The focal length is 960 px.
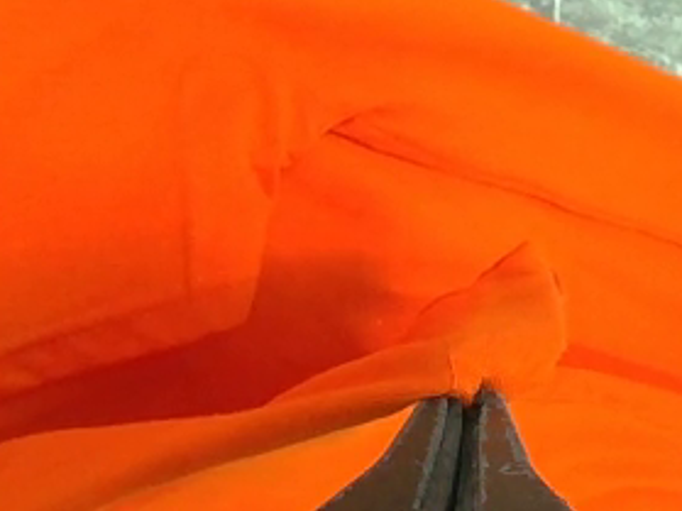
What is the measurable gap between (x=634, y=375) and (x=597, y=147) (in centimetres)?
11.7

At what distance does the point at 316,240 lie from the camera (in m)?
0.36

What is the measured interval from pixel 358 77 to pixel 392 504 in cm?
27.6

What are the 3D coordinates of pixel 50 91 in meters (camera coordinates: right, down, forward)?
(-0.085, -0.049, 0.307)

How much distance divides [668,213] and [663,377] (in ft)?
0.28

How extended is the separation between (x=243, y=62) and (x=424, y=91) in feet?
0.25

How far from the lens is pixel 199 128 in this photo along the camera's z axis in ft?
1.07

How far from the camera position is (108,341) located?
31.5cm

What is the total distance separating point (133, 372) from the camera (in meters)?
0.32

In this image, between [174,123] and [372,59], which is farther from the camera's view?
[372,59]

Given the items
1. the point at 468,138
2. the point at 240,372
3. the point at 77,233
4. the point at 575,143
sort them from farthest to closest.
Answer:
1. the point at 575,143
2. the point at 468,138
3. the point at 240,372
4. the point at 77,233

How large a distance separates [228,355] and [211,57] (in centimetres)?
10.1

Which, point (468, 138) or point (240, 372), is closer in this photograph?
point (240, 372)

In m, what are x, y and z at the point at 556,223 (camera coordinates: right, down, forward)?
(0.096, -0.014, 0.421)

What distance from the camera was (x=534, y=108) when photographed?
1.323 feet

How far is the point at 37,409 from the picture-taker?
12.38 inches

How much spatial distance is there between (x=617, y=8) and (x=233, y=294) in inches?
9.19

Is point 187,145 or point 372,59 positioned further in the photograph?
point 372,59

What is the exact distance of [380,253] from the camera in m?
0.38

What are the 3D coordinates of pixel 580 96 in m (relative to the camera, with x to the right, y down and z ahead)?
(0.106, -0.070, 0.415)

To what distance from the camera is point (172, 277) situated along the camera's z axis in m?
0.32

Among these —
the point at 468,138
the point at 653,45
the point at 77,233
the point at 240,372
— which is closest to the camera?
the point at 77,233

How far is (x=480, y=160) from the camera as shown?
392 millimetres
